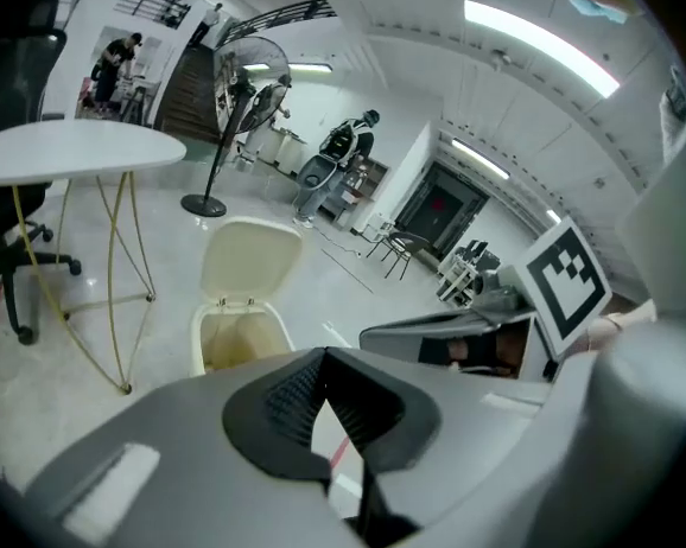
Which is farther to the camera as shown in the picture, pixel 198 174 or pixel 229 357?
pixel 198 174

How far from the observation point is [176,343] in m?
0.50

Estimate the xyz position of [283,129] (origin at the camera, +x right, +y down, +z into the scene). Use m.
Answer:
(-1.165, -2.911, 2.843)

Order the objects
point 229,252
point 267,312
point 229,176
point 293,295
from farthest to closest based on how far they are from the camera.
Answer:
point 229,176 > point 293,295 > point 267,312 > point 229,252

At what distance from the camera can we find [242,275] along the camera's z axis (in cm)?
33.9

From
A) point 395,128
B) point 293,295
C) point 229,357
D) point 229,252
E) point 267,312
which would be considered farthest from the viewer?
point 395,128

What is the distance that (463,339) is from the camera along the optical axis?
0.368ft

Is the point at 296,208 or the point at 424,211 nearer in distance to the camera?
the point at 296,208

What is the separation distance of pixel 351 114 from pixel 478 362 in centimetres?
386.8

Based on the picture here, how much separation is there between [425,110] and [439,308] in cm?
321.6

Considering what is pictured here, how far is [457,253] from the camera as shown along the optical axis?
4.10 meters

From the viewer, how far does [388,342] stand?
0.14 metres

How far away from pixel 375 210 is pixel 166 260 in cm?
306.3

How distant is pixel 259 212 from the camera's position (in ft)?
5.77

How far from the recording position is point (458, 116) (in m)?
2.22

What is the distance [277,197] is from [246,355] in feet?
7.76

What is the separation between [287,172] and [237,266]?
357.9 centimetres

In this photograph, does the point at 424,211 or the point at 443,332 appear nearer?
the point at 443,332

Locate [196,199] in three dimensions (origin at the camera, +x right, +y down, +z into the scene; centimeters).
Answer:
(-125.9, -62.9, 117.9)

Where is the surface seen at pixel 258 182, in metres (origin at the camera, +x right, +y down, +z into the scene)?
(-1.057, -1.155, 1.932)

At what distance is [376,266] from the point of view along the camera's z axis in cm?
246.6

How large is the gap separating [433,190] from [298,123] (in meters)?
4.24

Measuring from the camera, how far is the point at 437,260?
499.6 centimetres
